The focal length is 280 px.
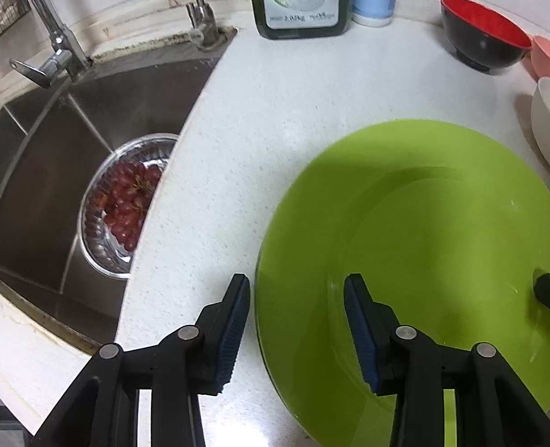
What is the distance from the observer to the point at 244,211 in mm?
176

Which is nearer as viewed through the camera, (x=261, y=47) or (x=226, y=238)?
(x=226, y=238)

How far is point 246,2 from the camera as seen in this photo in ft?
0.991

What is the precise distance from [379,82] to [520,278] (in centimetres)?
20.2

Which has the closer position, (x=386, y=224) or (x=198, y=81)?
(x=386, y=224)

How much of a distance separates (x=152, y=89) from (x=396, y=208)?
372 millimetres

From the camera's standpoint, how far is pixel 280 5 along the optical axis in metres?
0.217

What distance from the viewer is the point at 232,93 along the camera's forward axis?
228 millimetres

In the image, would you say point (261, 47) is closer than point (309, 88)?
No

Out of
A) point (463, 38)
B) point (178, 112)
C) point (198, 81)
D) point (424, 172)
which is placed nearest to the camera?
point (424, 172)

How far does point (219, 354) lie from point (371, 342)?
48 mm

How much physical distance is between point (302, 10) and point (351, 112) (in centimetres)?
13.5

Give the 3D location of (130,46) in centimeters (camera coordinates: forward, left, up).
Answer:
(33.2, 24.0, 27.8)

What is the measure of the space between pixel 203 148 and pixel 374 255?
147 millimetres

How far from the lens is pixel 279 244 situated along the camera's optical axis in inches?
5.29

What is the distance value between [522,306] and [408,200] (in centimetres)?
10.6

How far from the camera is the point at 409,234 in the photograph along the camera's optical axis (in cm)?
14.6

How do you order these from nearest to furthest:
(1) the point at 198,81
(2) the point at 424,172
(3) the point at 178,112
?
1. (2) the point at 424,172
2. (1) the point at 198,81
3. (3) the point at 178,112

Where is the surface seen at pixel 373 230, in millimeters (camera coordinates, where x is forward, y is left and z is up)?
(148, -55, -4)

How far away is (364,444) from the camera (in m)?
0.089

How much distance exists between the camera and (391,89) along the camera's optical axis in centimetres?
21.1

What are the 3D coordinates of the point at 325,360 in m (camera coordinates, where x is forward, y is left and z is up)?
(0.114, -0.022, -0.063)

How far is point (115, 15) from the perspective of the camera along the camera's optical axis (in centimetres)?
32.2
